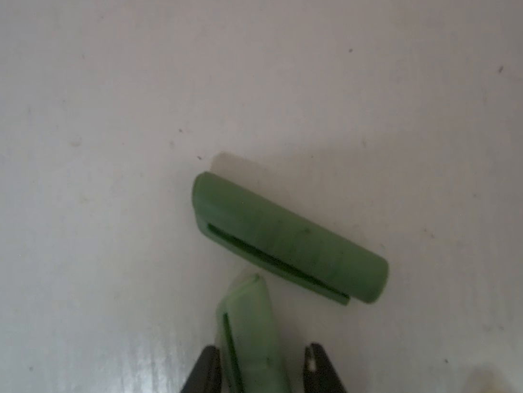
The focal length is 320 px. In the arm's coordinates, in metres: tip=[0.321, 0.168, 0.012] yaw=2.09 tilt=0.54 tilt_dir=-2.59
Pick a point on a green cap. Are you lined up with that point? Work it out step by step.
Green cap: at (258, 389)
Going straight down, the gripper lands at: (258, 364)
Offset right in the picture ≈ 0.000 m
Offset up in the picture ≈ -0.004 m
Picture right, in the arm's axes = (cos(yaw), sin(yaw)) = (cos(2.09), sin(2.09)) = (-0.496, 0.868)
Picture up, in the arm's axes = (-sin(yaw), cos(yaw)) = (-0.868, -0.496)
Move = offset right * picture right + offset up * picture up = 0.000 * (-0.496, 0.868) + (-0.004) * (-0.868, -0.496) = (0.003, 0.002) m
Target = tip + move = (0.321, 0.168) + (0.003, 0.002) = (0.324, 0.170) m
Distance to move = sqrt(0.003^2 + 0.002^2) = 0.004 m
Lined up (within 0.02 m)? 0.004 < 0.02, so yes
